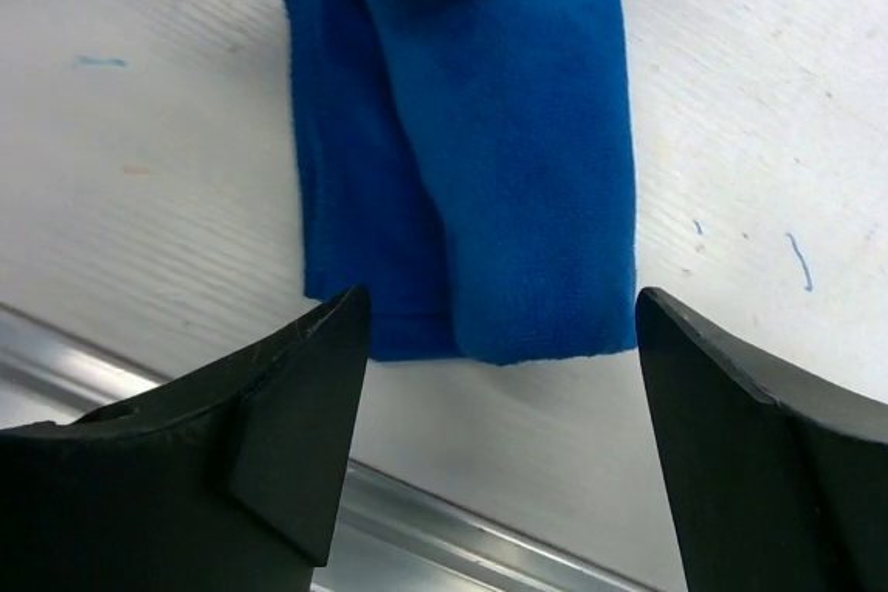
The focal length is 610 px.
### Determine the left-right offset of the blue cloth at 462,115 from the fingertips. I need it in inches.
left: 0.4

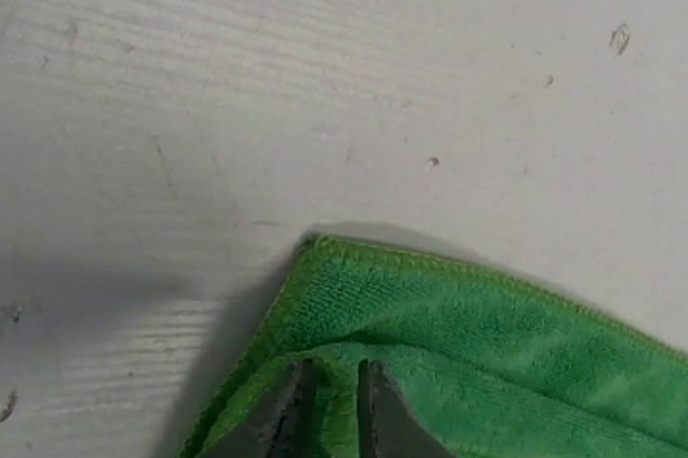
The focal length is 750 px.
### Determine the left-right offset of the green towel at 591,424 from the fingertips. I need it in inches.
right: 3.1

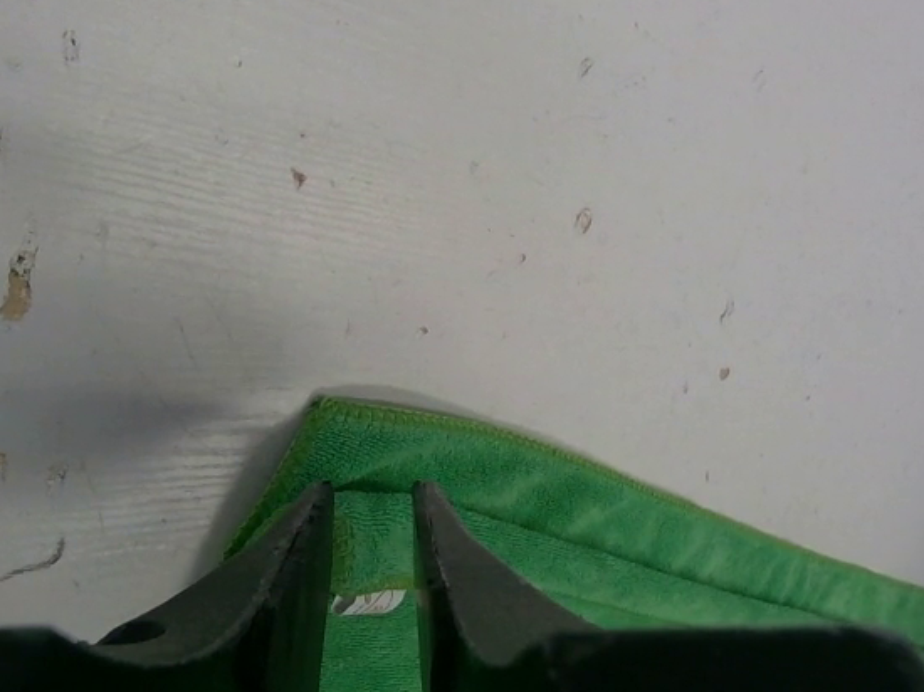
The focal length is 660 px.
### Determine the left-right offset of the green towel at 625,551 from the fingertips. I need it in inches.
right: 3.9

